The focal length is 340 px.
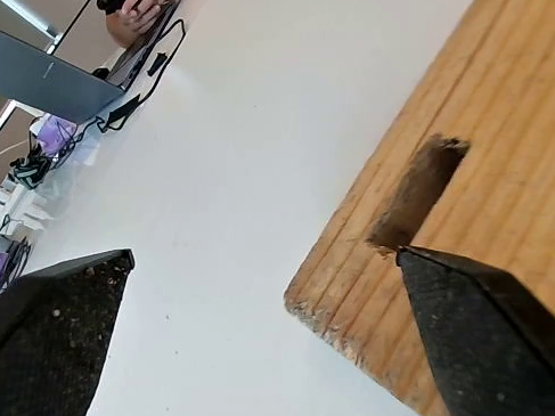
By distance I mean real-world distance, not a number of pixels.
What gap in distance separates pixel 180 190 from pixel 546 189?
244 millimetres

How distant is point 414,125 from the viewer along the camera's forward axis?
0.133 metres

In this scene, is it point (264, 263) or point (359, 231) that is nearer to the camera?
point (359, 231)

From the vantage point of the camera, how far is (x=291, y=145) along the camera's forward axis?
0.715 ft

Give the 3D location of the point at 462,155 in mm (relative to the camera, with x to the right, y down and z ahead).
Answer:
(62, -17, 123)

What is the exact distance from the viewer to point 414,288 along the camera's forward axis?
86mm

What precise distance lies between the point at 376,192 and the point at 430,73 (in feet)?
0.168

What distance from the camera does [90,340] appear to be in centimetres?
7.2

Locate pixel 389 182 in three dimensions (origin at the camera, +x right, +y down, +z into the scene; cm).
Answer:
(4.0, -0.9, 12.8)

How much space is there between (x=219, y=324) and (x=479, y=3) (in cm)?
17.6

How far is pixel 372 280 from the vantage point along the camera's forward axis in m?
0.114

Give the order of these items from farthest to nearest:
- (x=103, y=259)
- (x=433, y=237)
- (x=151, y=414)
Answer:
(x=151, y=414), (x=433, y=237), (x=103, y=259)

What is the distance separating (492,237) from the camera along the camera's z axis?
0.105m

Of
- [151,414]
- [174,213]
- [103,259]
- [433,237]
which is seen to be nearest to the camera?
[103,259]

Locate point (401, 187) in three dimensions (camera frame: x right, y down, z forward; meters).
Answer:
(0.043, -0.007, 0.125)

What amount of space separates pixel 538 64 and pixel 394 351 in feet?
0.336

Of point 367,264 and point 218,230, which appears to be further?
point 218,230

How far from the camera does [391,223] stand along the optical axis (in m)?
0.123

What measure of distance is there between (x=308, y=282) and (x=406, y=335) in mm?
38

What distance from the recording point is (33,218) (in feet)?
2.053

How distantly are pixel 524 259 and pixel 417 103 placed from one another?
0.067 meters

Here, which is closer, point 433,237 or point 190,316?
point 433,237

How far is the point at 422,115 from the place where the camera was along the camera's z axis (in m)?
0.134
